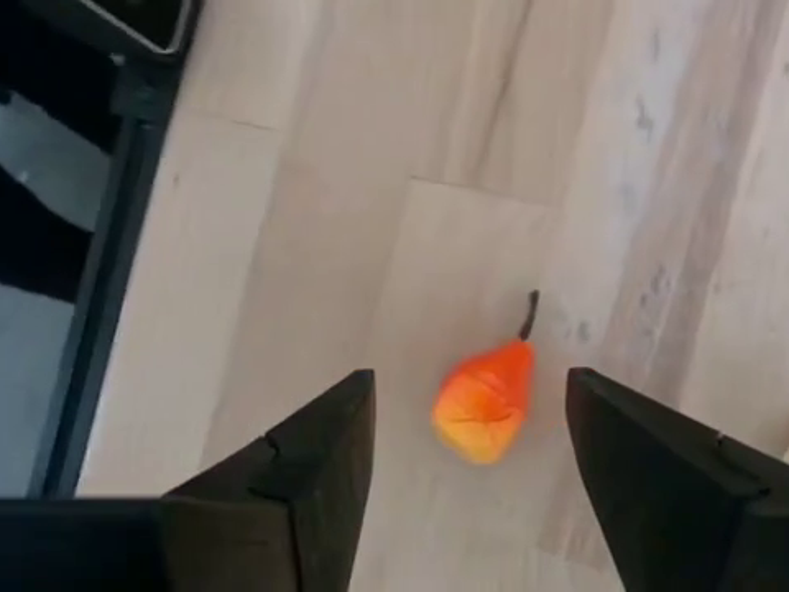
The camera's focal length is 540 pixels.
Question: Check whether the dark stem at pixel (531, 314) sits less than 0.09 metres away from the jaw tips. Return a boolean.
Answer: true

